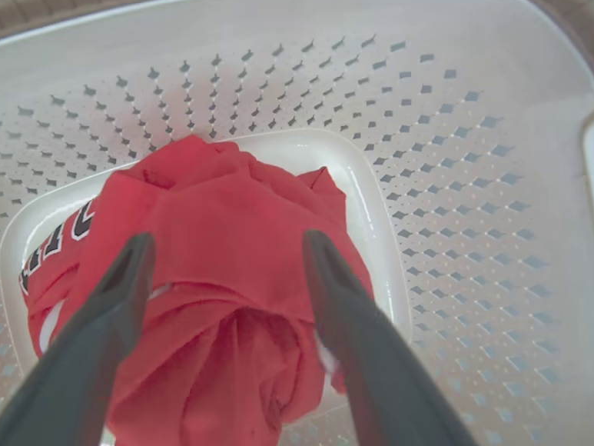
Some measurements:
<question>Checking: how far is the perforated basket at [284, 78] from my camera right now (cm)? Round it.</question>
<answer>~17 cm</answer>
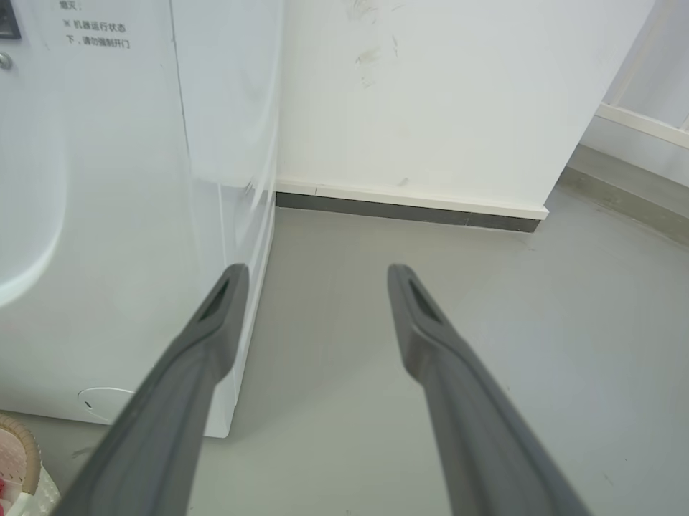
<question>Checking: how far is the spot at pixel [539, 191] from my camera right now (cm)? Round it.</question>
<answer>~92 cm</answer>
